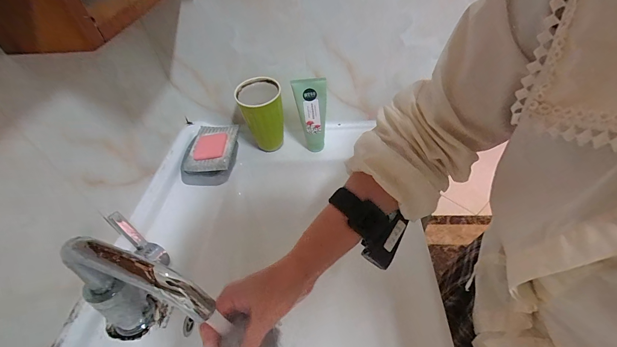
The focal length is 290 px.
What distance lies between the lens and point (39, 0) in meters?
0.254

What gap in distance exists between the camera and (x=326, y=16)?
50.6cm

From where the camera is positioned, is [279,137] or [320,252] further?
[279,137]

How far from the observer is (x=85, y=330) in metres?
0.366

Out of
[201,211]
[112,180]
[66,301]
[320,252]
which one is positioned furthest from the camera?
[201,211]

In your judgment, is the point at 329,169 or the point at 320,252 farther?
the point at 329,169

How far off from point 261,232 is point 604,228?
483 mm

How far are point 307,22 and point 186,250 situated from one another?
1.446ft

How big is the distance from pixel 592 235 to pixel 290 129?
52.8cm

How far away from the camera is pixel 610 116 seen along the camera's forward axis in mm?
149

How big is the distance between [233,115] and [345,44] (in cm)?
26.8

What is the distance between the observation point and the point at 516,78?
223 millimetres

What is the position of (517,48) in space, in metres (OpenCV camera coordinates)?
(0.151, -0.090, 0.212)

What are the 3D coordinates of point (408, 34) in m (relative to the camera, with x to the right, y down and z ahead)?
(0.166, -0.231, 0.487)

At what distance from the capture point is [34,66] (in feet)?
1.036

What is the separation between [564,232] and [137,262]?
29.5 cm

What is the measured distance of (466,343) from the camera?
451mm

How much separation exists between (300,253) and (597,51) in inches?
10.21

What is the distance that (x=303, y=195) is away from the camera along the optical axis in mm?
581

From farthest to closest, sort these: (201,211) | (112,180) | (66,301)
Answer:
(201,211)
(112,180)
(66,301)

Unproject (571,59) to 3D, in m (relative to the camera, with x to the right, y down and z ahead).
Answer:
(0.148, -0.064, 0.166)

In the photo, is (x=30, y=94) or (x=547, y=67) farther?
(x=30, y=94)

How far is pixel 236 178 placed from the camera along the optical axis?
22.97 inches
